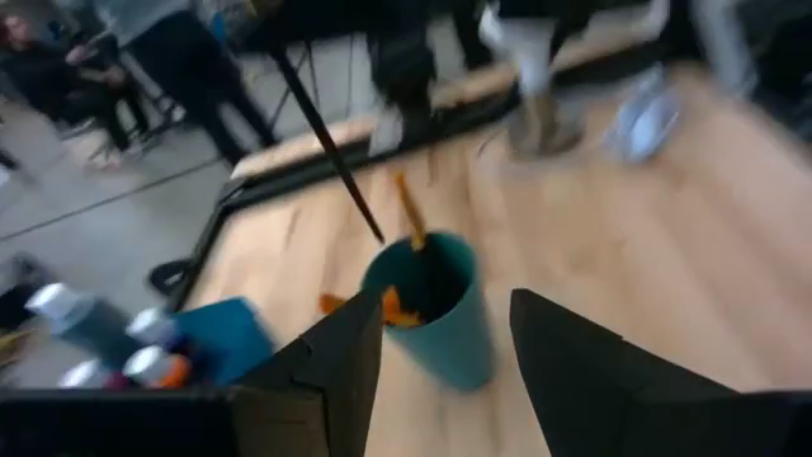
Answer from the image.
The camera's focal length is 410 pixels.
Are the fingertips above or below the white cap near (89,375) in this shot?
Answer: above
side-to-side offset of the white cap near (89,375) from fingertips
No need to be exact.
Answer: left: 31 centimetres
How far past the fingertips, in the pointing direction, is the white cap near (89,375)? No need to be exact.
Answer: about 21 centimetres
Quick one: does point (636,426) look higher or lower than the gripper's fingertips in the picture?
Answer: lower
